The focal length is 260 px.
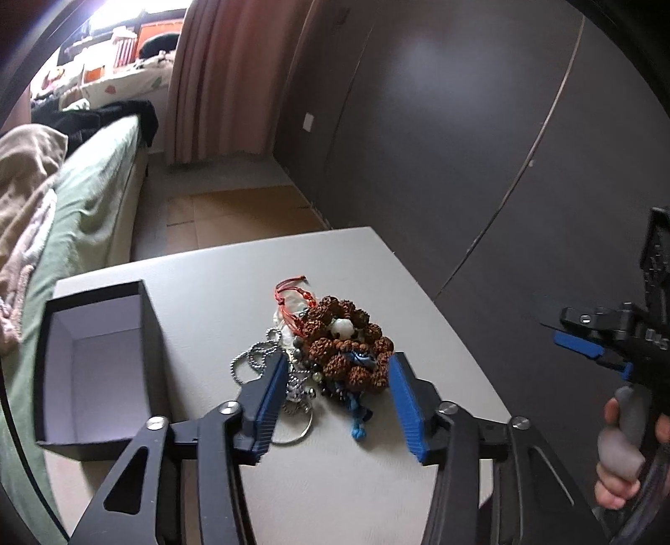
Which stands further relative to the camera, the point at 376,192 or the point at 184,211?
the point at 184,211

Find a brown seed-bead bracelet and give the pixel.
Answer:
[349, 348]

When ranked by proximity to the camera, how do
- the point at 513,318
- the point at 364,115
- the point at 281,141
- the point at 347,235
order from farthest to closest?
the point at 281,141
the point at 364,115
the point at 513,318
the point at 347,235

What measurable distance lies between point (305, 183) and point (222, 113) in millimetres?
658

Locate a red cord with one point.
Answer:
(292, 293)

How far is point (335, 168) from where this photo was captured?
3.230 ft

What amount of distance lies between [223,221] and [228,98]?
758 mm

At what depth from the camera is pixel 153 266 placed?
0.739 feet

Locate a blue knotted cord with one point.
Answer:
(359, 427)

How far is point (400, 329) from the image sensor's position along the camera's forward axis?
0.851 ft

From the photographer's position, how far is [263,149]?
1399 mm

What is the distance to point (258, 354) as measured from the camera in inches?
8.03

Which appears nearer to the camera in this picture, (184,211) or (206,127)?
(184,211)

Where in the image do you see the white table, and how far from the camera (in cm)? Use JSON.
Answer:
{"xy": [234, 293], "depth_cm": 23.6}

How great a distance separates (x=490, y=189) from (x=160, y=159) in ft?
5.38

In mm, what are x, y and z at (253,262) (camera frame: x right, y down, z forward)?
(-91, -31, 269)

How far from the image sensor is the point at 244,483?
0.13m

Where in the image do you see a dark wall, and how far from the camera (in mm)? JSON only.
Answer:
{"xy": [460, 125], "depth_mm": 499}

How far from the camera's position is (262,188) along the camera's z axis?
1.22 m

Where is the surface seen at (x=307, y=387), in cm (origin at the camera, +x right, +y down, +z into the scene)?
(-2.3, 7.7, 19.6)

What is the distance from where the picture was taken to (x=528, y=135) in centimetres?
36.3

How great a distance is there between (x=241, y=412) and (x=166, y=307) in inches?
7.32
